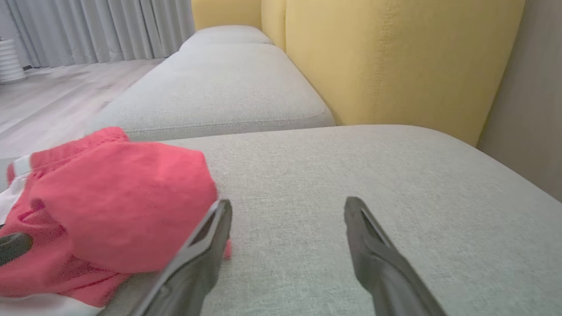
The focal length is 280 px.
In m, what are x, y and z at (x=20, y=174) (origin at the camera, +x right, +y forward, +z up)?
(-0.199, 0.211, -0.013)

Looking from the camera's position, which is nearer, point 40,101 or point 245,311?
point 245,311

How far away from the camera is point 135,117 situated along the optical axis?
1.968 ft

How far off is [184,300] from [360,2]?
2.151 feet

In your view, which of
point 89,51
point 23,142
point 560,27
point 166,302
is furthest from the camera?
point 89,51

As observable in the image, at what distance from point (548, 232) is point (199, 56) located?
111.5cm

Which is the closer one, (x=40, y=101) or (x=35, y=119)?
(x=35, y=119)

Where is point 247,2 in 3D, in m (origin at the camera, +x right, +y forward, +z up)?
(-0.291, 2.558, 1.343)

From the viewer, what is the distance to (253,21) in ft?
8.584

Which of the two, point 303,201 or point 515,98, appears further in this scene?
point 515,98

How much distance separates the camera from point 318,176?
307 millimetres

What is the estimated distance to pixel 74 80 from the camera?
2.559 meters

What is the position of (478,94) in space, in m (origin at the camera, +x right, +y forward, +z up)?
(0.402, 0.574, 0.128)

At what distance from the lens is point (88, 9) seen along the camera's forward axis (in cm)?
314.3

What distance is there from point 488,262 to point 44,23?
4.292m

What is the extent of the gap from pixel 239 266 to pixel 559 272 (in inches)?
9.67

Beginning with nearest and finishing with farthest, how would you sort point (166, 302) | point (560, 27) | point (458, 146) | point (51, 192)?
1. point (166, 302)
2. point (51, 192)
3. point (458, 146)
4. point (560, 27)

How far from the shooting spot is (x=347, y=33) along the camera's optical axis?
659 millimetres

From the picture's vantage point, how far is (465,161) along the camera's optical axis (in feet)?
1.138

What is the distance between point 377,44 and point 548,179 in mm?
413

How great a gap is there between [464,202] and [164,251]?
0.894 feet

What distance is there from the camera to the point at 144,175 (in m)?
0.179

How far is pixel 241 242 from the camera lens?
0.724 feet
